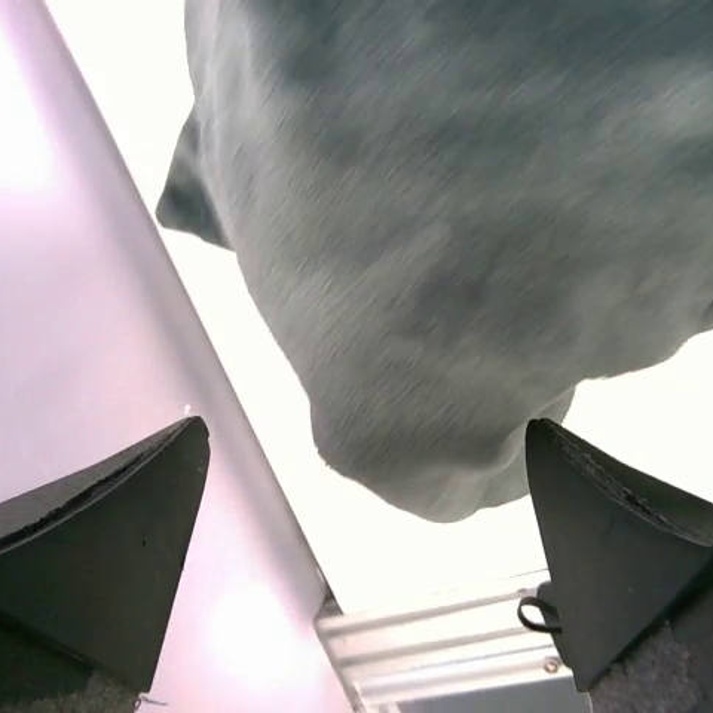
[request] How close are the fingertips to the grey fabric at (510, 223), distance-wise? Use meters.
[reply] 0.06 m
